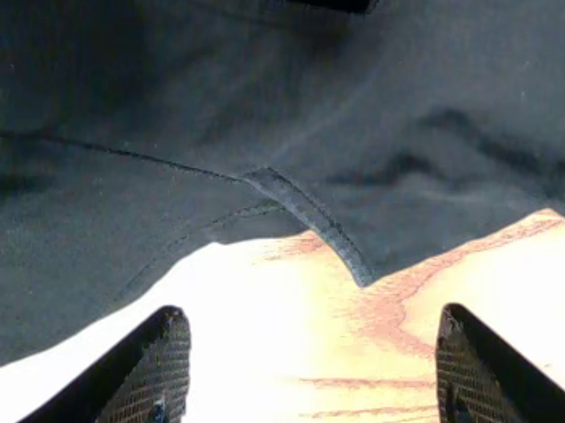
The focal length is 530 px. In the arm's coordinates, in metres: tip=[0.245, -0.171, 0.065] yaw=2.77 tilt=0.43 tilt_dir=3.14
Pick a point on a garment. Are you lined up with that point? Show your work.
Garment: pixel (89, 102)
Where the gripper would land: (206, 191)
Offset right in the picture ≈ -0.031 m
Offset up in the picture ≈ 0.029 m
Picture right, in the arm's axes = (cos(yaw), sin(yaw)) = (cos(2.77), sin(2.77)) = (-0.932, 0.363)
Picture up, in the arm's axes = (-sin(yaw), cos(yaw)) = (-0.363, -0.932)
Move = offset right × picture right + offset up × picture up = -0.031 × (-0.932, 0.363) + 0.029 × (-0.363, -0.932) = (0.018, -0.038) m
New position = tip + move = (0.245, -0.171) + (0.018, -0.038) = (0.263, -0.209) m
Length of the move = √(0.018² + (-0.038)²) = 0.042 m
Lined up (within 0.02 m)? 0.042 ≥ 0.02, so no
